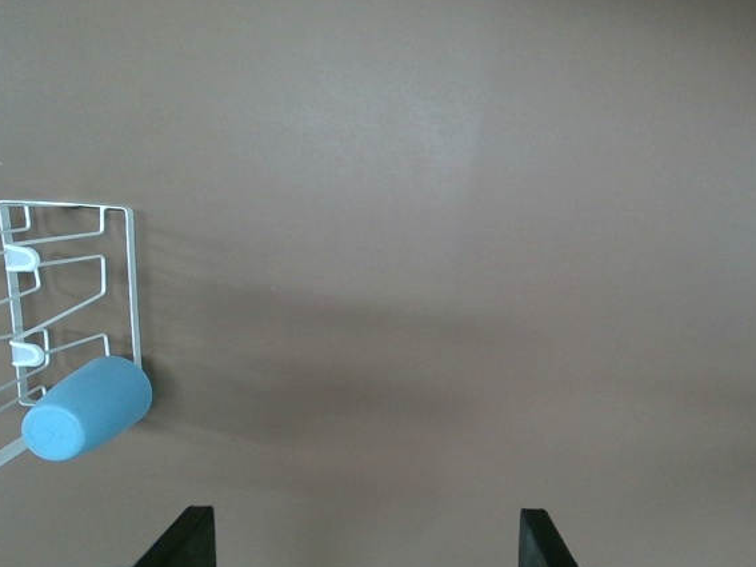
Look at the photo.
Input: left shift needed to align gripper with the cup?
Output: Yep.
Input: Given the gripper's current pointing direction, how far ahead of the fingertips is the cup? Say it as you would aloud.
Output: Twenty-nine centimetres.
